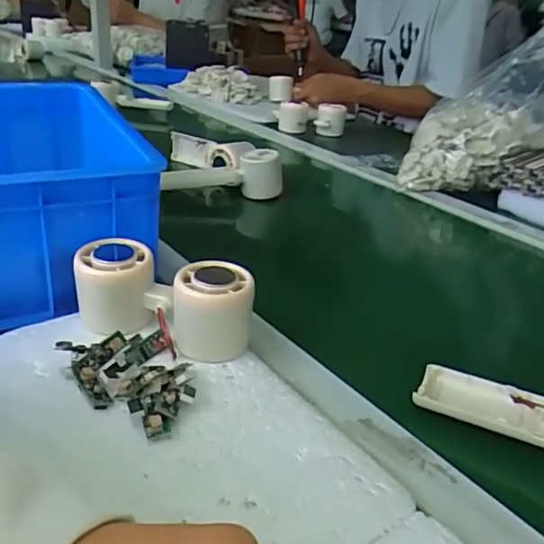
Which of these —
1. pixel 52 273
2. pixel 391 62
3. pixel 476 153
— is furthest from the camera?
pixel 391 62

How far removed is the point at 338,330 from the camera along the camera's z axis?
1260mm

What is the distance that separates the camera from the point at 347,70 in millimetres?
1335

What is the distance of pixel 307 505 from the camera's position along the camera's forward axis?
28.4cm

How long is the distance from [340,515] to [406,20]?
45.01 inches

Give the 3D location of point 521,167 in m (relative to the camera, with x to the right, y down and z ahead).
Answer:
(0.332, -0.140, 0.727)

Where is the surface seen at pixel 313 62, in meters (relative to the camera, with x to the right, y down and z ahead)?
(0.096, -0.479, 1.247)

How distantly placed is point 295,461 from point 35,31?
2.02m

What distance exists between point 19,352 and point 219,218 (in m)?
0.39

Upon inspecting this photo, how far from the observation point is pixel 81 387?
0.35 metres

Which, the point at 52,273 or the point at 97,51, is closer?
the point at 52,273

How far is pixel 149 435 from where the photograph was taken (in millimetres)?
317

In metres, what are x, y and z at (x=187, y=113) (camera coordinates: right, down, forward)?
(-0.189, -0.356, 1.227)

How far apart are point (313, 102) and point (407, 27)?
25.2 cm

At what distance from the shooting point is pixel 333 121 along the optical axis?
3.367 ft

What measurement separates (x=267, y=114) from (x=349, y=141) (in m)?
0.27

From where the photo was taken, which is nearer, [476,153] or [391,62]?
[476,153]

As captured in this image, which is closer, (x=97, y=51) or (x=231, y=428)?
(x=231, y=428)

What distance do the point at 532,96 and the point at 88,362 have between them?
68.5 centimetres

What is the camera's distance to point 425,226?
32.99 inches

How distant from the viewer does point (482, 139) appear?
0.75 meters

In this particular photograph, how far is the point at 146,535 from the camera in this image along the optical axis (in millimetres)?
195

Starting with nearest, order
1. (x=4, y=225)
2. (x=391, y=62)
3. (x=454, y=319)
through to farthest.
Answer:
1. (x=4, y=225)
2. (x=454, y=319)
3. (x=391, y=62)
